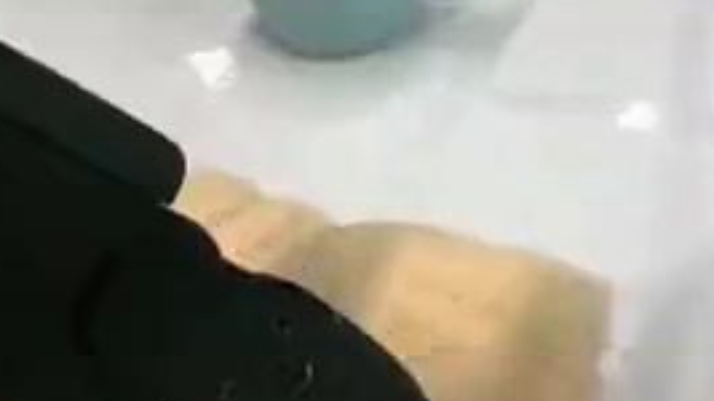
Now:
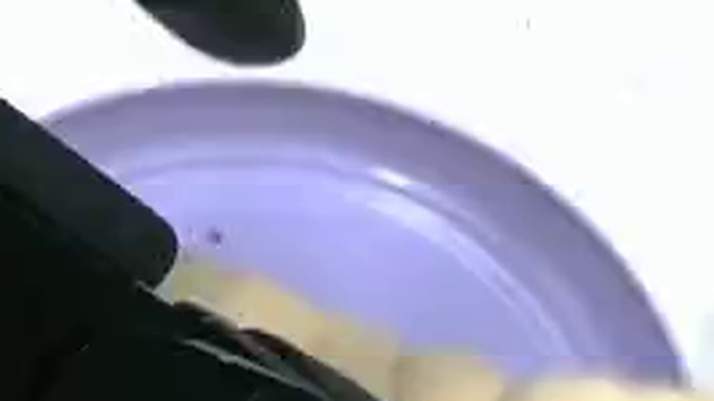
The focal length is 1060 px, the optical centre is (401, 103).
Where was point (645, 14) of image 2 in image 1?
out of view
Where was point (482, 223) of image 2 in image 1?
out of view
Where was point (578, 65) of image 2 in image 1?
out of view
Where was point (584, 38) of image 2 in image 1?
out of view
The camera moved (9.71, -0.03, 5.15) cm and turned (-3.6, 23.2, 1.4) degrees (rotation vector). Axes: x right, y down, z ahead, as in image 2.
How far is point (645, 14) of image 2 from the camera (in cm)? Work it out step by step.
Match in image 1: out of view, so can't triangulate
Depth ≈ 42.6 cm
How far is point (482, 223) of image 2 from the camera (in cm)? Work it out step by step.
Match in image 1: out of view, so can't triangulate
Depth ≈ 30.0 cm
